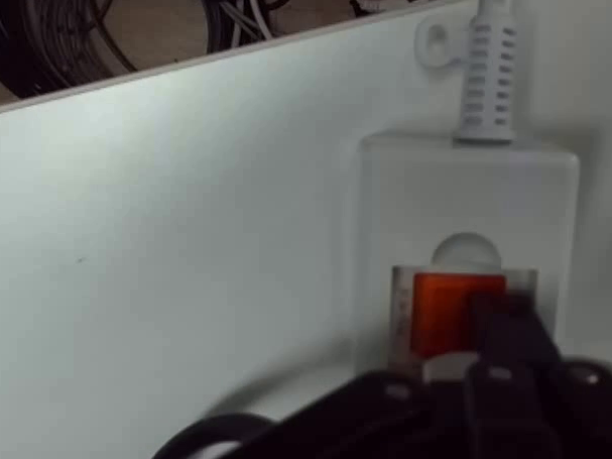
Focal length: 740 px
**Question:** how far is pixel (x=407, y=43) from pixel (x=47, y=338) in real life
No need to be exact. Reply in plain English.
**Answer:** 13 centimeters or so.

**Question:** Find the depth of pixel (x=89, y=157). No need to be exact. Reply in plain English.
**Answer:** I'd say 21 centimeters.

**Question:** Please report the distance between the lens and pixel (x=47, y=338). No need to be exact. Reply in plain English.
**Answer:** About 22 centimeters.

**Question:** How much distance separates the camera from pixel (x=413, y=292)? No need to be exact. Reply in plain English.
**Answer:** 18 centimeters.

